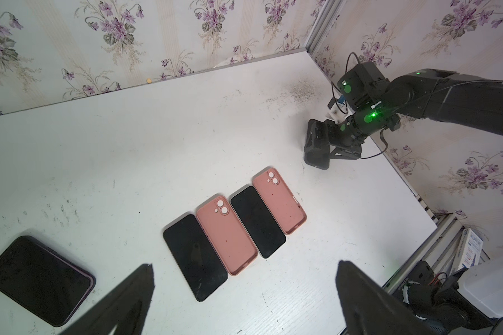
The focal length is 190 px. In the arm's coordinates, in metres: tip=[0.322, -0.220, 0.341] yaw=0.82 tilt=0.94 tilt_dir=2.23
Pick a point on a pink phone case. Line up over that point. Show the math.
Pink phone case: pixel (221, 225)
Spot straight below the gripper: (213, 266)
Error right in the image ~ 0.013 m
Error up in the image ~ 0.075 m
Image right, in the arm's axes = (cos(yaw), sin(yaw)) = (cos(0.82), sin(0.82)) = (0.682, 0.731)
Image up, in the arm's axes = (-sin(yaw), cos(yaw)) = (-0.731, 0.682)
Move = error right * image right + error up * image up = 0.013 * (0.682, 0.731) + 0.075 * (-0.731, 0.682) = (-0.046, 0.061) m
Target = tip + move = (0.322, -0.220) + (-0.046, 0.061) = (0.276, -0.159) m
Length of the move = sqrt((-0.046)**2 + 0.061**2) = 0.076 m
Lined up already (within 0.02 m)? 0.076 >= 0.02, so no
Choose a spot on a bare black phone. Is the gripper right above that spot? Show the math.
Bare black phone: pixel (255, 216)
Spot straight below the gripper: (213, 266)
Error right in the image ~ 0.090 m
Error up in the image ~ 0.097 m
Image right, in the arm's axes = (cos(yaw), sin(yaw)) = (cos(0.82), sin(0.82)) = (0.682, 0.731)
Image up, in the arm's axes = (-sin(yaw), cos(yaw)) = (-0.731, 0.682)
Move = error right * image right + error up * image up = 0.090 * (0.682, 0.731) + 0.097 * (-0.731, 0.682) = (-0.010, 0.132) m
Target = tip + move = (0.322, -0.220) + (-0.010, 0.132) = (0.312, -0.088) m
Length of the move = sqrt((-0.010)**2 + 0.132**2) = 0.132 m
Lined up (within 0.02 m)? 0.132 >= 0.02, so no
